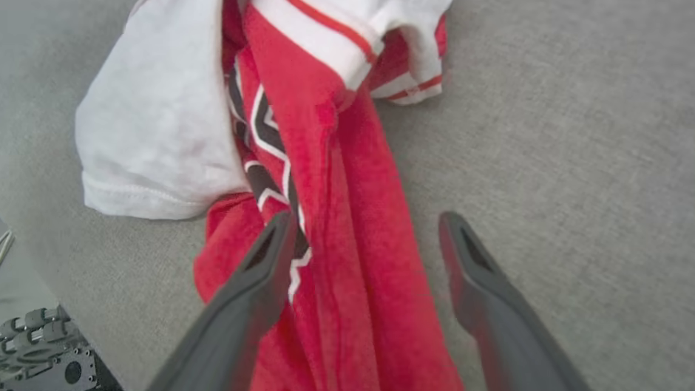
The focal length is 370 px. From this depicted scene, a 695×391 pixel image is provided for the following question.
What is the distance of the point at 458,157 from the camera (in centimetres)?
15.5

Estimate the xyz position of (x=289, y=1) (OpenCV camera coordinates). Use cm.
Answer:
(-2.0, -6.8, 12.7)

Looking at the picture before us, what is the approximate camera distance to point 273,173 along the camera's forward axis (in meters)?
0.13

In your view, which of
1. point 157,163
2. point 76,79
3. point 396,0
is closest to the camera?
point 396,0

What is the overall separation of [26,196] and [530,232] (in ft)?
0.99

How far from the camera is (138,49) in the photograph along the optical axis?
0.15 metres

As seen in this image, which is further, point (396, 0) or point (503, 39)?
point (503, 39)

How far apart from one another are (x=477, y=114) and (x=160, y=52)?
0.443ft

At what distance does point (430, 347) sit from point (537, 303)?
47 mm

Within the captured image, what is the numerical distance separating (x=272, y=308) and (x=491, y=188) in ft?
0.34

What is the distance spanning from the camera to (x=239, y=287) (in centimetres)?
8.0

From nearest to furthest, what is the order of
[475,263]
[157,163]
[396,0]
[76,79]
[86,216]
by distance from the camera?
[475,263] < [396,0] < [157,163] < [86,216] < [76,79]

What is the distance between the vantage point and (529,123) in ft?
0.50

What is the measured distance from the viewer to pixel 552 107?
5.95 inches

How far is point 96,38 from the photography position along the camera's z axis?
25.1cm

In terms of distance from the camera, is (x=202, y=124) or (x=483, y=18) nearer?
(x=202, y=124)

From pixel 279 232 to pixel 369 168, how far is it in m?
0.05

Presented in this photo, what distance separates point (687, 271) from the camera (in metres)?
0.12

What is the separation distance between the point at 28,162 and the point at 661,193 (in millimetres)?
356

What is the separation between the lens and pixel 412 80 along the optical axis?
0.15 meters

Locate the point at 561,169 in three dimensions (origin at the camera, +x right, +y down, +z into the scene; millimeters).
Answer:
(87, -11, 143)

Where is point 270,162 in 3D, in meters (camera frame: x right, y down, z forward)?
(-0.027, -0.012, 0.128)
